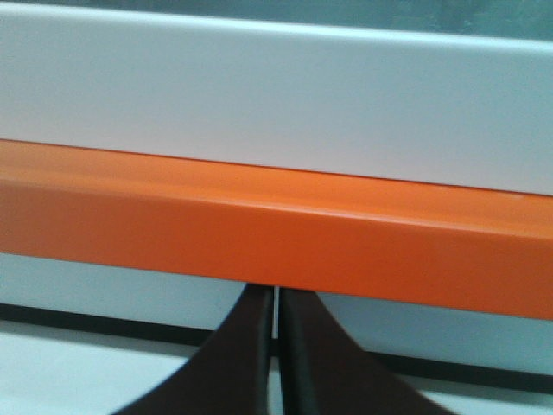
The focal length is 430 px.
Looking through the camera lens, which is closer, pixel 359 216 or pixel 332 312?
pixel 359 216

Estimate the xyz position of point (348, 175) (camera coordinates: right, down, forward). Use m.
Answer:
(0.021, -0.005, 0.128)

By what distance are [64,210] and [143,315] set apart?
7.1 centimetres

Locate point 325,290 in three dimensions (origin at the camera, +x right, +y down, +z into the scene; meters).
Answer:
(0.011, 0.023, 0.102)

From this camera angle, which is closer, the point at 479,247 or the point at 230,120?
the point at 479,247

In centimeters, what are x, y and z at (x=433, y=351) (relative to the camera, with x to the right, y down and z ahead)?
(5.4, 5.7, 15.4)

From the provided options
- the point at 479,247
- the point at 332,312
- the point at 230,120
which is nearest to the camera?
the point at 479,247

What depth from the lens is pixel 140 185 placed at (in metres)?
0.12

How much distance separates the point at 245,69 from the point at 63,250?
0.222 ft

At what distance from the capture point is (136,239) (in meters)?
0.11

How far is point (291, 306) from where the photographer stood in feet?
0.30

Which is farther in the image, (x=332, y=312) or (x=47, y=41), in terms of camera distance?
(x=332, y=312)

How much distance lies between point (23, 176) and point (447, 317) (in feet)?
0.45

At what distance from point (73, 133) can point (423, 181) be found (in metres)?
0.10

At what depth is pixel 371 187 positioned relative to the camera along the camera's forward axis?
0.405 feet

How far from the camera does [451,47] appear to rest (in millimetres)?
107

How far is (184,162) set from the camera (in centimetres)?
12.9

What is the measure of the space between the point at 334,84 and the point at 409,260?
0.05 m

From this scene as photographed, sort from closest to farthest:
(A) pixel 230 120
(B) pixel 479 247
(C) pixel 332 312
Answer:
(B) pixel 479 247
(A) pixel 230 120
(C) pixel 332 312

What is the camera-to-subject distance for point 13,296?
16.6 cm

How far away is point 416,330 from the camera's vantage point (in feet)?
0.49

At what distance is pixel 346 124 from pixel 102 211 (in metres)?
0.07

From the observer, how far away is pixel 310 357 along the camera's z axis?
72 mm
